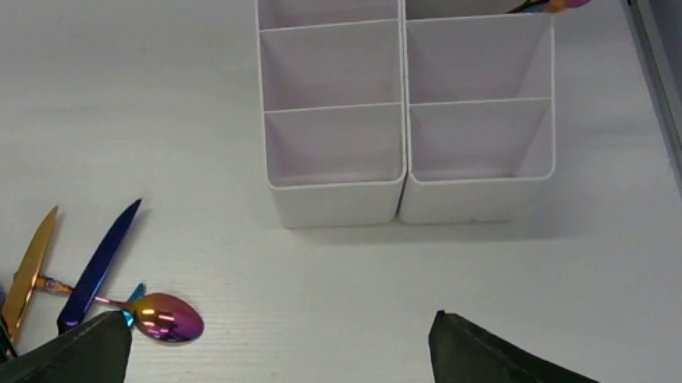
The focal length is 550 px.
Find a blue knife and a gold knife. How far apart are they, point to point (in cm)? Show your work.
Blue knife: at (78, 304), depth ≈ 41.9 cm
Gold knife: at (28, 269), depth ≈ 43.8 cm
Gap across the image ≈ 5.4 cm
Depth gap = 43.8 - 41.9 = 1.9 cm
Straight-line distance = √(gap across the image² + depth gap²) = √(5.4² + 1.9²) = 5.7 cm
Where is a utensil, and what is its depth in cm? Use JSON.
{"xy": [164, 318], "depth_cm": 40.5}
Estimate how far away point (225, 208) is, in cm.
44.5
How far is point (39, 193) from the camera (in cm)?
46.8
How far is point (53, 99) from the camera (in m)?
0.503
